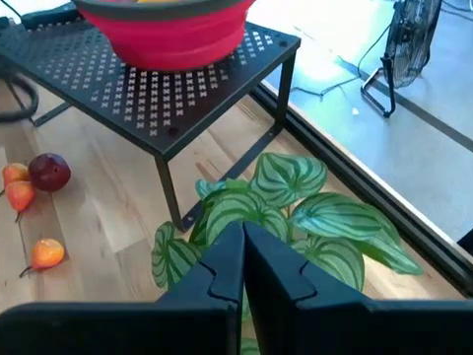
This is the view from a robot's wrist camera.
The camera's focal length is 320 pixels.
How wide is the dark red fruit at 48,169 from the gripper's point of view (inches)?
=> The real width of the dark red fruit at 48,169 is roughly 1.7 in.
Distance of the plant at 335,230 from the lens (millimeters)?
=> The plant at 335,230 appears at a camera distance of 197 mm.
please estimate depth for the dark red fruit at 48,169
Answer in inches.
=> From the viewpoint of this photo, the dark red fruit at 48,169 is 14.9 in away.
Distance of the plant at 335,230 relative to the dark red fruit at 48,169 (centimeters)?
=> Taking depth into account, the dark red fruit at 48,169 and the plant at 335,230 are 33.2 cm apart.
